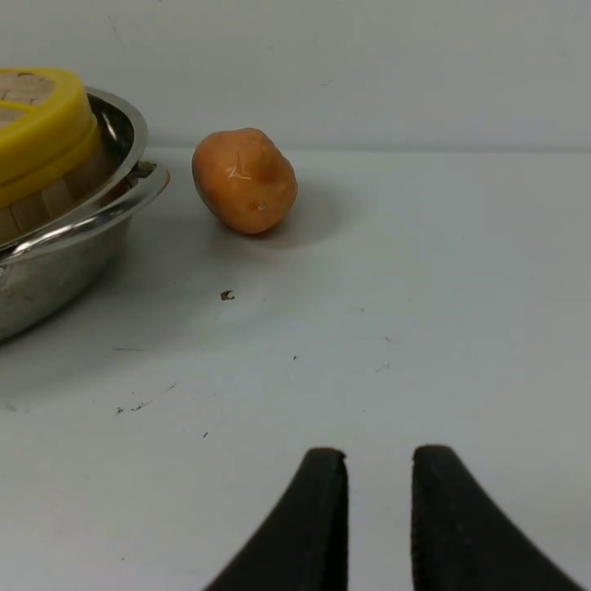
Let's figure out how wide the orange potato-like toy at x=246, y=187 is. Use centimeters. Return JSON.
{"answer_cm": 7.0}
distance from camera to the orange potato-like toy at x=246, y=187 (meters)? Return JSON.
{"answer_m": 0.445}
